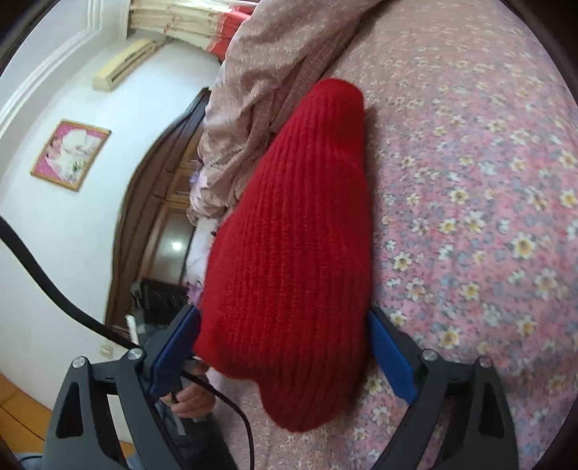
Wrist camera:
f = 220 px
dist the surface at (141, 85) to the surface at (160, 244): 1591mm
shallower of the surface at (442, 297) and the surface at (141, 85): the surface at (442, 297)
the surface at (180, 162) depth from viewpoint: 1377mm
